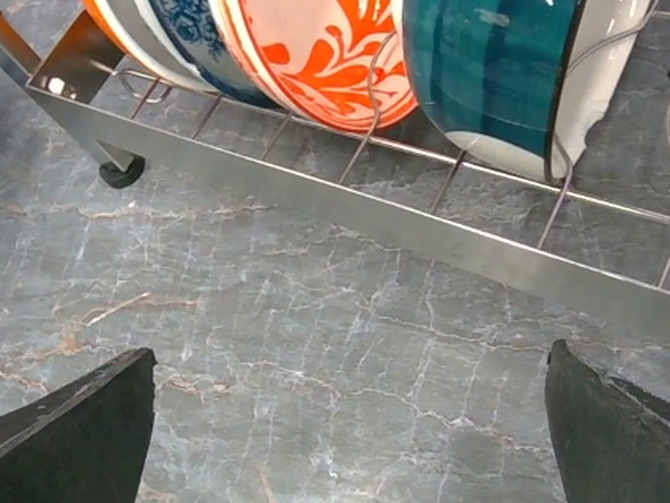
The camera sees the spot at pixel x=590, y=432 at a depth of 11.7 centimeters.
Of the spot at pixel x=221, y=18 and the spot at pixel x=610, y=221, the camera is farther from the spot at pixel x=610, y=221.
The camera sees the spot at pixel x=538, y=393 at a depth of 23.7 centimeters.
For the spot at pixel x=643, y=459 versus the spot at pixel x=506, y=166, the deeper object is the spot at pixel x=506, y=166.
